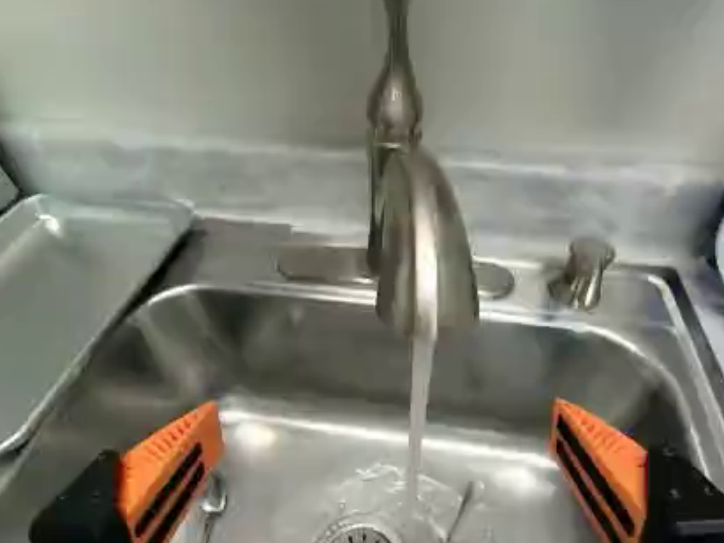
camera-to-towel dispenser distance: No towel dispenser in view.
